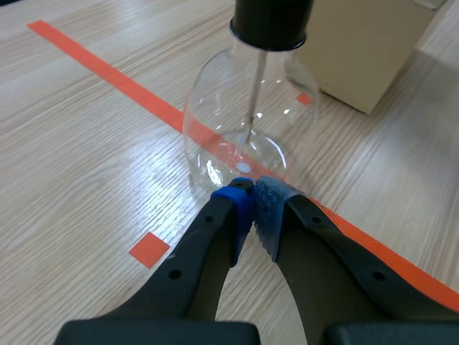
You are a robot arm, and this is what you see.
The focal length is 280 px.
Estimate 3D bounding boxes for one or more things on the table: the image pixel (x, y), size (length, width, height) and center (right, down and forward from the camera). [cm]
1. clear glass bottle: [252, 111], [10.7, 5.2, 11.2], [2.5, -2.6, 18.6] cm

